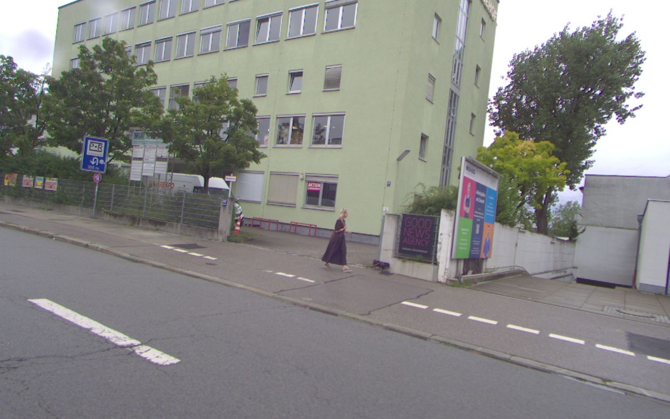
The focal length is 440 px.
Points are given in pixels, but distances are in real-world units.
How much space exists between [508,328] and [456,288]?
344 centimetres

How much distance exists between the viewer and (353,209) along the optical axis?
24.2 m

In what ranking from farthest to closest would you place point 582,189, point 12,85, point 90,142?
1. point 582,189
2. point 12,85
3. point 90,142

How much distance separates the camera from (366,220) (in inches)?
936

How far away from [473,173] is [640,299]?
696 centimetres

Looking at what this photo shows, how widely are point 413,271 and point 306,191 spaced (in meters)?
14.6

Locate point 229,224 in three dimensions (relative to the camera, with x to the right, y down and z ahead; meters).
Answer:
(-4.01, 0.54, 16.69)

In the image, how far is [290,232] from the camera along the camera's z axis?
1018 inches

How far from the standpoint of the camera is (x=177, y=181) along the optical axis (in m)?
22.7

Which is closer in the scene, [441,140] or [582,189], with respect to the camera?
[441,140]

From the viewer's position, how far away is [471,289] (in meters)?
11.7

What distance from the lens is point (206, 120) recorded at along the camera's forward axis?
19.1 meters

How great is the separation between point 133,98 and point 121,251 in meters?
13.7

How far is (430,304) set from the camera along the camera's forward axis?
9.50 metres

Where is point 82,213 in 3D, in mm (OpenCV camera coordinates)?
(-12598, 190, 21738)

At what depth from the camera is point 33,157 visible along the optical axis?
25.5 m

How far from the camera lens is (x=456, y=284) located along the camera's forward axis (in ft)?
38.6

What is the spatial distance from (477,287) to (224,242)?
926 cm

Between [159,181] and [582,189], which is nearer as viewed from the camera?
[159,181]

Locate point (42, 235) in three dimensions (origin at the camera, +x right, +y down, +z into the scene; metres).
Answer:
(-9.59, 0.83, 14.23)

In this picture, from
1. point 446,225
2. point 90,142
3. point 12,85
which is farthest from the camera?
point 12,85

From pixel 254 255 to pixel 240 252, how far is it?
1.96ft

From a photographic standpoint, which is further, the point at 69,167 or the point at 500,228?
the point at 69,167
